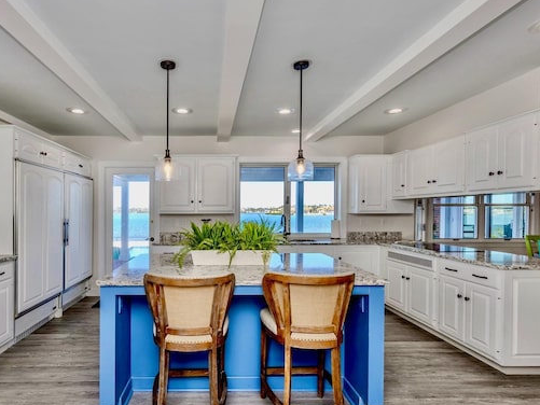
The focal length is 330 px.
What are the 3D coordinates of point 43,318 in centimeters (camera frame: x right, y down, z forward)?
(-248, 127, 344)

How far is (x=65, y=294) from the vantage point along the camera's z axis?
154 inches

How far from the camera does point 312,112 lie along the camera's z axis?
402 cm

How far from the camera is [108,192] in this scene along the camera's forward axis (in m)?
4.85

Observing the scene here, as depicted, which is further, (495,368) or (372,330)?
(495,368)

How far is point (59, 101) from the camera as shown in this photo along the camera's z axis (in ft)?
11.1

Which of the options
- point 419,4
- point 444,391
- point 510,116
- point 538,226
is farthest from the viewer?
point 538,226

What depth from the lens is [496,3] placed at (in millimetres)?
1908

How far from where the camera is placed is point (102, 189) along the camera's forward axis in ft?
15.8

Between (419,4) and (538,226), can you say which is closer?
(419,4)

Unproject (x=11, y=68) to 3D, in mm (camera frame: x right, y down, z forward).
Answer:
(-2072, -1071, 2589)

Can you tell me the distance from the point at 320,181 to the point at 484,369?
10.6 ft

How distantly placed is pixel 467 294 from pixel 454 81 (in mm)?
1901

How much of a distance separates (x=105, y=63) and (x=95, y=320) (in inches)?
112

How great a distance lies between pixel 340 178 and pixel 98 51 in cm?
373

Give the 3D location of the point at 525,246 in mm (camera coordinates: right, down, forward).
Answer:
(3194, 561, 4402)

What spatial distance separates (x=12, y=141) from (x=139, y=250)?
2.40m

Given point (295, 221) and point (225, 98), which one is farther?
point (295, 221)

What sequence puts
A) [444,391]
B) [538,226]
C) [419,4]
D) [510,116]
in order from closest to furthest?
1. [419,4]
2. [444,391]
3. [510,116]
4. [538,226]

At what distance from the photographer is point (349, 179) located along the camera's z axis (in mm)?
5172

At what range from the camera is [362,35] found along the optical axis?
2.33 metres

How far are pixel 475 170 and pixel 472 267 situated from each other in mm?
1015

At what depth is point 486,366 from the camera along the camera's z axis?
285cm
